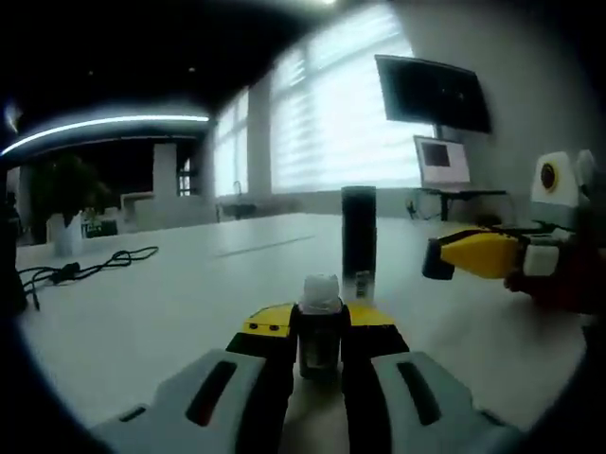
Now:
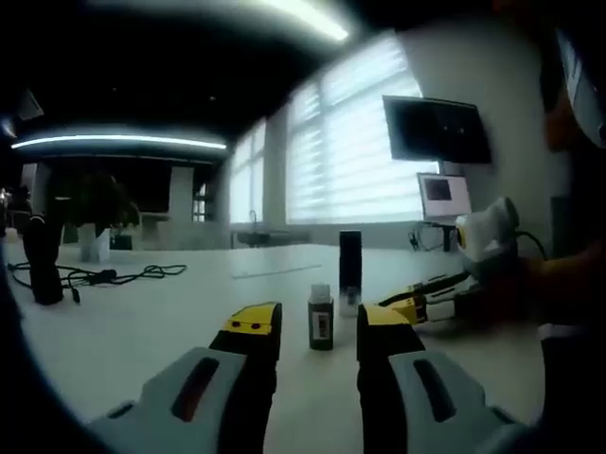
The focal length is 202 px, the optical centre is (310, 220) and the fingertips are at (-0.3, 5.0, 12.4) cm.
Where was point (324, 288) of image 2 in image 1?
[328, 286]
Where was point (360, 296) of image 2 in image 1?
[373, 280]
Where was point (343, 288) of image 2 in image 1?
[348, 271]
